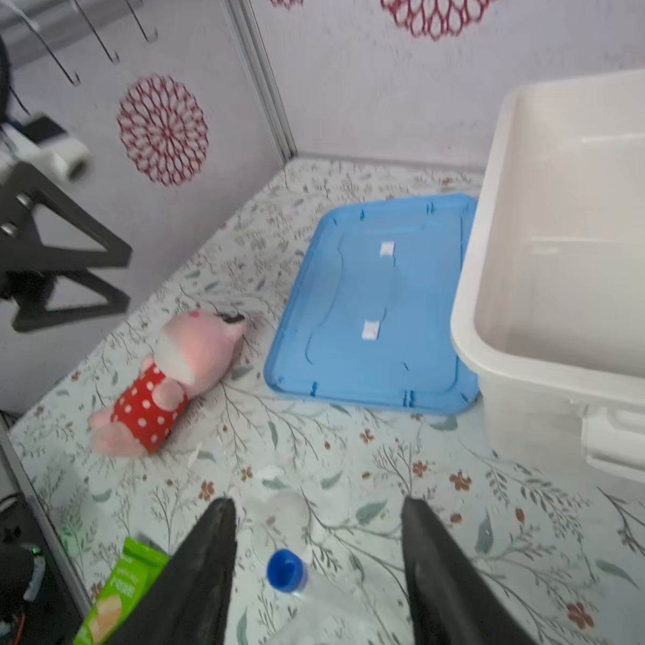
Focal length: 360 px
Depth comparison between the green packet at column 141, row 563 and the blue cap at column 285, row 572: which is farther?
the green packet
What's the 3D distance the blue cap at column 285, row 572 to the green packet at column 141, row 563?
25.3cm
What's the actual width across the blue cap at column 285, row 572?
1.8cm
